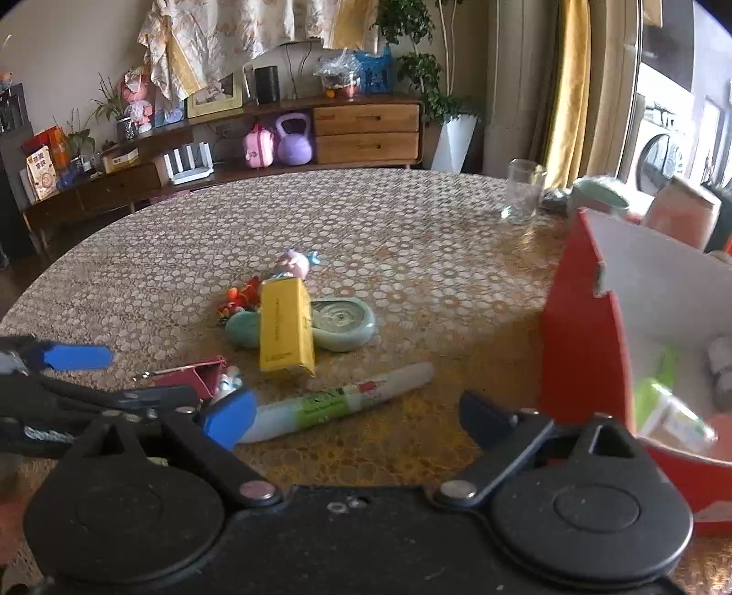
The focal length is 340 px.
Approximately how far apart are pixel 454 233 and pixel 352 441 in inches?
11.31

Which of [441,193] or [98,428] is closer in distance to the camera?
[98,428]

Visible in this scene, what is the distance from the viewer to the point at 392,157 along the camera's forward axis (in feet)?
5.062

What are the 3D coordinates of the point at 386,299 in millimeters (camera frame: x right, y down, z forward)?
(24, -12, 314)

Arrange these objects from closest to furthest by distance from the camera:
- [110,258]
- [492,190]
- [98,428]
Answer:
1. [98,428]
2. [110,258]
3. [492,190]

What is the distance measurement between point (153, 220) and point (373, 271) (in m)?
0.397

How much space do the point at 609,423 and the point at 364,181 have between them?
52.4cm

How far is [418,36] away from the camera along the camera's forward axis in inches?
49.04

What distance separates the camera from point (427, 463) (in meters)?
0.195

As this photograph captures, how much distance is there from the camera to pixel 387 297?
315 mm

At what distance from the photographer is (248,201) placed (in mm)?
492

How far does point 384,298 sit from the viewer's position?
314 mm

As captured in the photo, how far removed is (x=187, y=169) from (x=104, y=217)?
679 millimetres

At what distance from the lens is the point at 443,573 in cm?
3.7

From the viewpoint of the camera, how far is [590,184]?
0.375 metres

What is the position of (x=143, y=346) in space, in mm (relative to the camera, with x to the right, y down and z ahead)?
(-202, 31, 272)

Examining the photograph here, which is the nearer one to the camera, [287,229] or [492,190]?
[287,229]

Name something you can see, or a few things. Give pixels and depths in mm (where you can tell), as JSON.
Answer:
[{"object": "drinking glass", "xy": [522, 197]}, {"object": "round teal dish", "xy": [341, 322], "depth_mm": 270}, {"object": "pink jar", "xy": [680, 215]}, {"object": "red box", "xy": [589, 321], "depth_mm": 163}, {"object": "green-and-white marker", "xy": [339, 400], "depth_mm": 213}]
